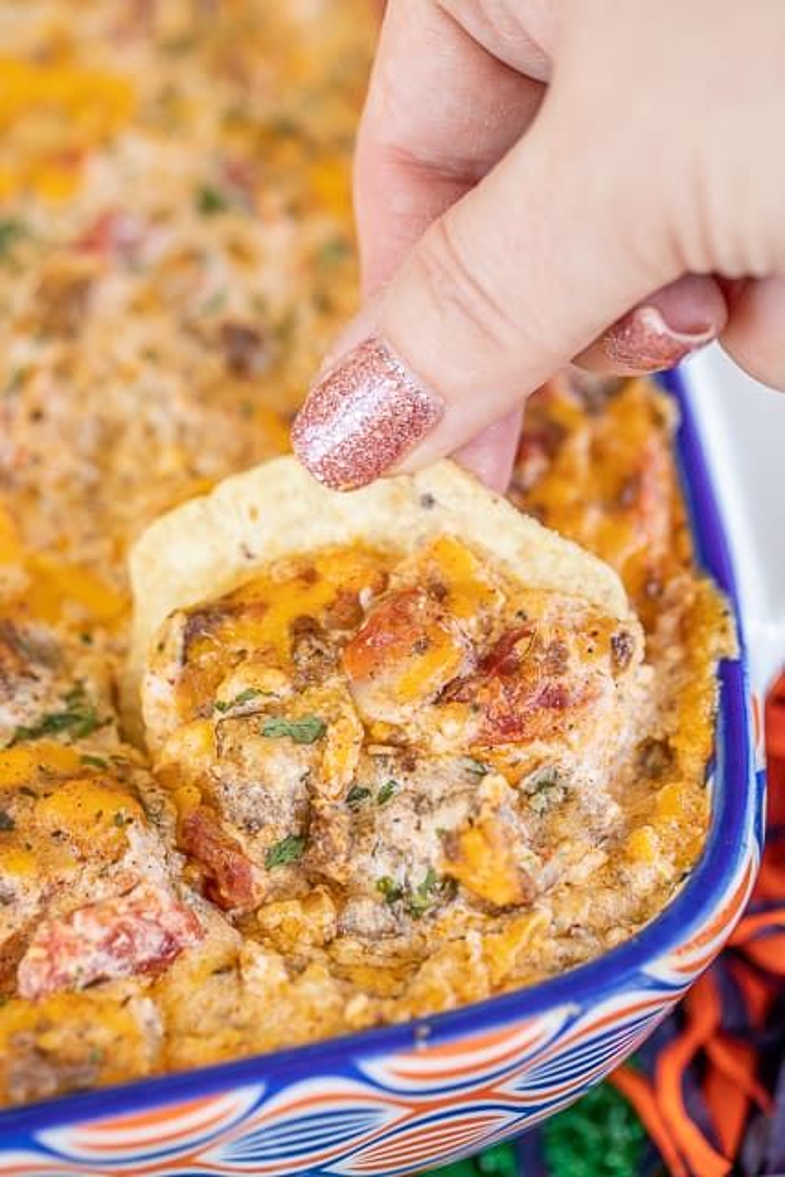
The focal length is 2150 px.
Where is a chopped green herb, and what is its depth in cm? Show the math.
Pixel: (63, 719)
Opposite edges: (8, 745), (94, 708)
Span in the image = √((94 - 8)² + (745 - 708)²) = 94 px
True span ≈ 1.0 cm
Distance from the camera = focal length × true span / span in the image = 2150 × 1.0 / 94 = 22.9 cm
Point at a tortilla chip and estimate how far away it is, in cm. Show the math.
Pixel: (341, 519)
Opposite edges: (131, 552), (609, 567)
Span in the image = √((609 - 131)² + (567 - 552)²) = 478 px
True span ≈ 5.4 cm
Distance from the camera = focal length × true span / span in the image = 2150 × 5.4 / 478 = 24.3 cm
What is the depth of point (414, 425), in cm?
22.0
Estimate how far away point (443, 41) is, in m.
0.242
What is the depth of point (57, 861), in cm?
21.6
